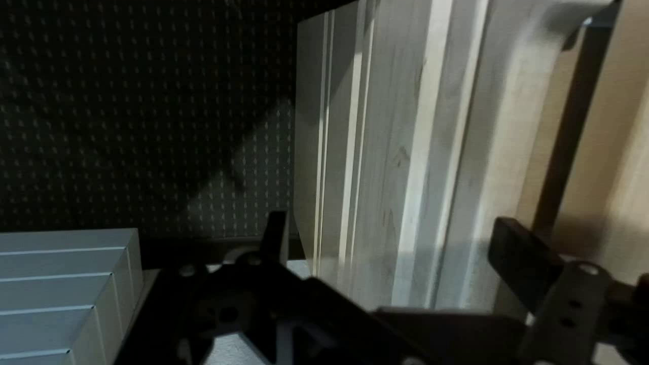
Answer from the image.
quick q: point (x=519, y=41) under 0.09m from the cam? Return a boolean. false
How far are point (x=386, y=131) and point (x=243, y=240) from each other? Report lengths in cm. 71.5cm
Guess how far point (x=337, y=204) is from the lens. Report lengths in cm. 40.9cm
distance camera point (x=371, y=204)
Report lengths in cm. 29.4cm
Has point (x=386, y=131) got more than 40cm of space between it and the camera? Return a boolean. false
